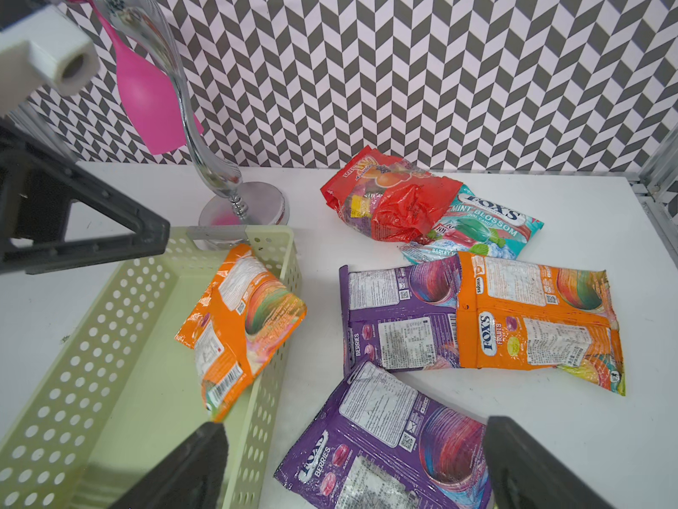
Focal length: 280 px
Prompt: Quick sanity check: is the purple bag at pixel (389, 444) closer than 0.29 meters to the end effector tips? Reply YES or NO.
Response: YES

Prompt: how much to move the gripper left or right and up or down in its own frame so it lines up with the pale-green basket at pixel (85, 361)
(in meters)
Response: left 0.261 meters, down 0.127 meters

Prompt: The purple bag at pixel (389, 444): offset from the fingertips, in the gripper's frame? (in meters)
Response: right 0.051 meters, down 0.173 meters, forward 0.108 meters

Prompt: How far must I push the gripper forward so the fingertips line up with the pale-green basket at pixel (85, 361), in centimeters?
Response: 15.8 centimeters

